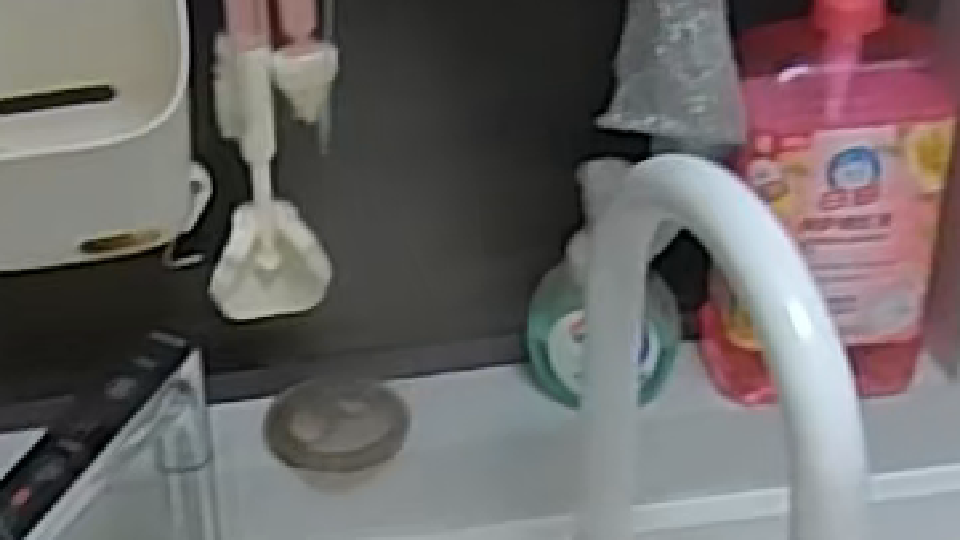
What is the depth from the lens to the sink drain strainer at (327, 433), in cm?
89.5
